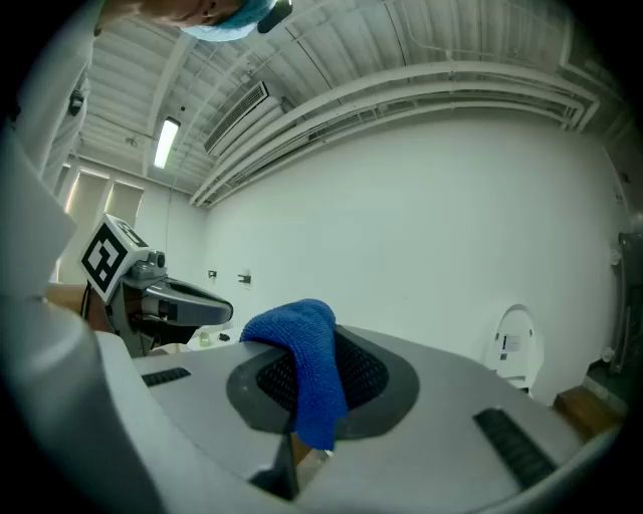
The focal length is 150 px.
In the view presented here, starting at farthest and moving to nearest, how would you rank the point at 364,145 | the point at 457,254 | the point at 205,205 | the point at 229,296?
the point at 205,205 → the point at 229,296 → the point at 364,145 → the point at 457,254

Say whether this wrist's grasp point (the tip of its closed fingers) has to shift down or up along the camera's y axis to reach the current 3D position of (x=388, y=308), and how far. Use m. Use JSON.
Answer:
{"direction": "down", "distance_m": 0.335}

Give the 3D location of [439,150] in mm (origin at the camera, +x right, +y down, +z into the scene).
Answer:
(929, -830, 906)

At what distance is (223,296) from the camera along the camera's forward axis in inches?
85.68

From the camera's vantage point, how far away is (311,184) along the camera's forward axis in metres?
1.535

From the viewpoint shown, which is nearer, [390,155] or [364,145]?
[390,155]

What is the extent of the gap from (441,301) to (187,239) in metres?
4.452

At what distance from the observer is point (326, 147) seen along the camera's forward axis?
1535 millimetres

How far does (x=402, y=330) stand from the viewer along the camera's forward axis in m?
0.892

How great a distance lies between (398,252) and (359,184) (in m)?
0.681

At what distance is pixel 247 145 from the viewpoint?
146.2 centimetres

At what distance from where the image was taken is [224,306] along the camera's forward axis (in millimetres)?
155

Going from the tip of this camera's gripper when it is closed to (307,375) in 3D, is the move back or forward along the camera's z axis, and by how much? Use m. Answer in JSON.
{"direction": "back", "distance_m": 0.031}

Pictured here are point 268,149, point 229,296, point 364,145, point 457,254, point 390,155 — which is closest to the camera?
point 457,254

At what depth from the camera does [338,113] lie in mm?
1057

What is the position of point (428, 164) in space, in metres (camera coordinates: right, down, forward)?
(0.815, -0.695, 0.950)

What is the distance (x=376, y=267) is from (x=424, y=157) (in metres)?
0.981

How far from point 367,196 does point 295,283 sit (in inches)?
40.09

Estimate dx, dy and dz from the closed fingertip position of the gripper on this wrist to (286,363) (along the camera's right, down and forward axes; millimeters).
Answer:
(-14, 10, -33)

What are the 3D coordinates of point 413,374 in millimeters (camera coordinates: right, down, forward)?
(37, 51, 47)

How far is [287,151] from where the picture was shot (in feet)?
5.609

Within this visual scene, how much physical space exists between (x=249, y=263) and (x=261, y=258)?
0.887ft

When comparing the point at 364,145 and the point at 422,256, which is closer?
the point at 422,256

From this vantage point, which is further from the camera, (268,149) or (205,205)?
(205,205)

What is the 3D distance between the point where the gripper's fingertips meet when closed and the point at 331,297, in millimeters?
1152

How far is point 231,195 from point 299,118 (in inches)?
82.12

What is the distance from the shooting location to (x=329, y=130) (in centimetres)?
144.6
